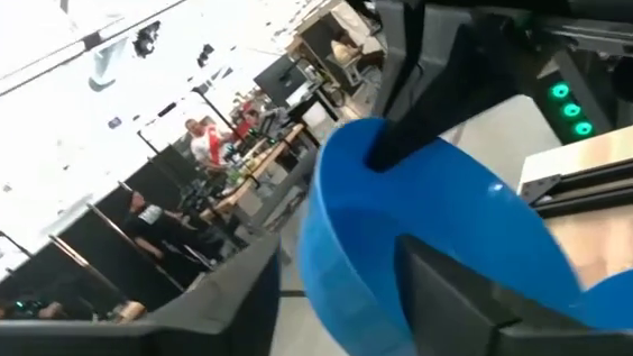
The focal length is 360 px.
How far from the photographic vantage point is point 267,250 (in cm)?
8.9

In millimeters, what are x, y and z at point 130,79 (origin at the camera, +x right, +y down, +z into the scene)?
(-2214, -1174, 4306)

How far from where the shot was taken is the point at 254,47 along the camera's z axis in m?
4.94

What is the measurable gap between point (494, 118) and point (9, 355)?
3.24m

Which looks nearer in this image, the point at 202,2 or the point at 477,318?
the point at 477,318

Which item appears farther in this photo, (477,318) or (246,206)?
(246,206)

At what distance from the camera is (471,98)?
0.516ft

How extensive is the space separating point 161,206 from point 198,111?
1262 mm

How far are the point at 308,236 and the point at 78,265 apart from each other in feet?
14.75

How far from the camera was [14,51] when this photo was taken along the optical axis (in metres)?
3.28

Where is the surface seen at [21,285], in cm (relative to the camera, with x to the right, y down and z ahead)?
(-285.5, 104.3, 340.7)

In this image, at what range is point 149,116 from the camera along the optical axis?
4388mm

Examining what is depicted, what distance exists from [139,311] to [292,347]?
1047 millimetres

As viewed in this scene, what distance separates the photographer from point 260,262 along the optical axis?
8.3cm

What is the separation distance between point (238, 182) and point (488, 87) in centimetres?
341.9

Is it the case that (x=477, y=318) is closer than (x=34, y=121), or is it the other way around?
(x=477, y=318)

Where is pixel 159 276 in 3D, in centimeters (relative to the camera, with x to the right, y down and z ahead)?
(-185.7, 117.1, 422.7)

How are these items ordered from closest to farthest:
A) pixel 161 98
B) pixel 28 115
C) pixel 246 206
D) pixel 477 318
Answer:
1. pixel 477 318
2. pixel 246 206
3. pixel 28 115
4. pixel 161 98

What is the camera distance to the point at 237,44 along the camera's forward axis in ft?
16.05

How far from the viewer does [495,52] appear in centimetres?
14.5

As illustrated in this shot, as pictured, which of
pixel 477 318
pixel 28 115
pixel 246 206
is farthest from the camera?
pixel 28 115

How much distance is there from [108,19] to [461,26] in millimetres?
4456

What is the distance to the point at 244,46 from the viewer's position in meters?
4.94
